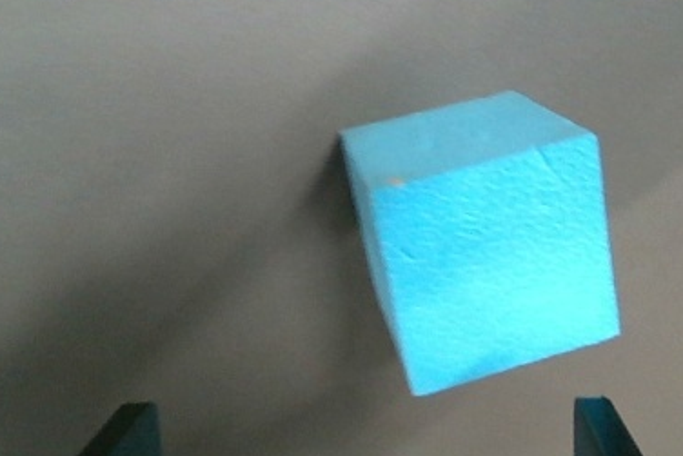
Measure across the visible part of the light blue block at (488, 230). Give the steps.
Actual size ≈ 7.8 cm
Opposite edges: (460, 104), (520, 365)
Size in the image = sqrt((520 - 460)^2 + (365 - 104)^2) = 268 px
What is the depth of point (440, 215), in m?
0.174
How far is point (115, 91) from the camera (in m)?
0.207
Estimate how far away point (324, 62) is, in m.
0.216
